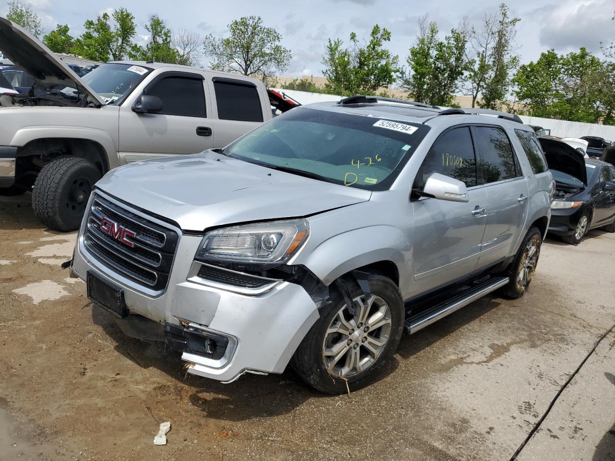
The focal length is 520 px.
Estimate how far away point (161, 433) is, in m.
2.770
